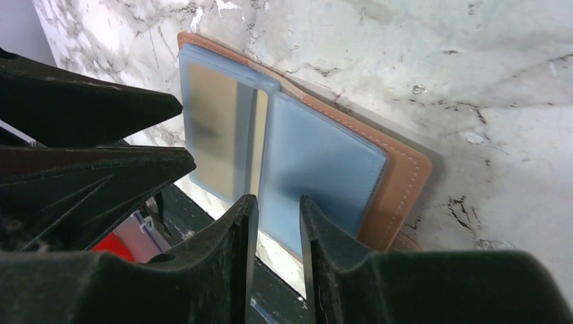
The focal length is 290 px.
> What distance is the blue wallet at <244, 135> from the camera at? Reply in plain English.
The depth of the blue wallet at <244, 135> is 16.2 cm.
